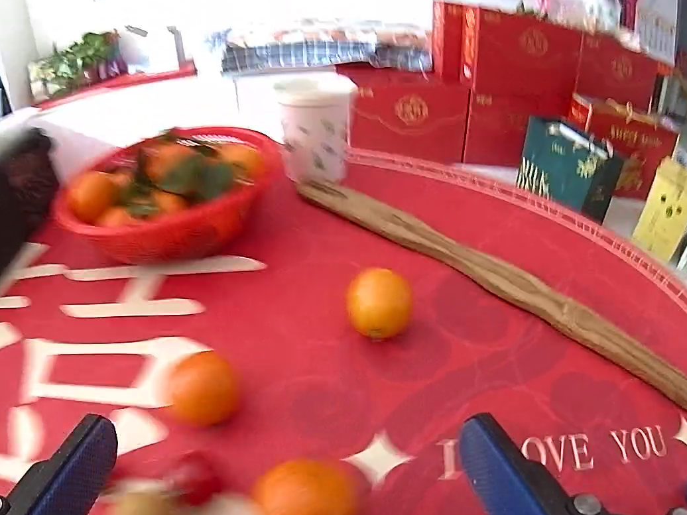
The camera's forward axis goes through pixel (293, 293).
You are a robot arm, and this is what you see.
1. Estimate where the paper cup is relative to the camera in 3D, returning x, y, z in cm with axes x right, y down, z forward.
(2.3, -15.3, 28.5)
